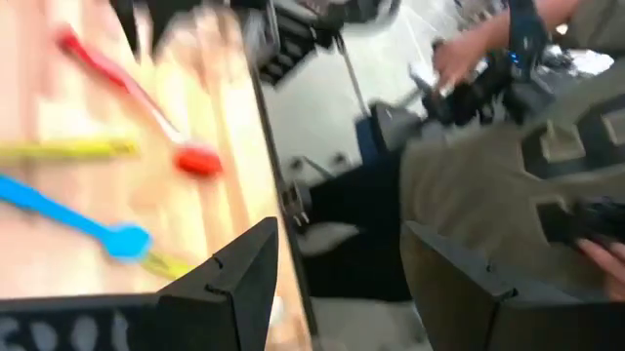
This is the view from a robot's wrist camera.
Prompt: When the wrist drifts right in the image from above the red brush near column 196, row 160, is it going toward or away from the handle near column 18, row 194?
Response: away from

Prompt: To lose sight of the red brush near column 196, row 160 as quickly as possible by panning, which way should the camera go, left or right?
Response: right

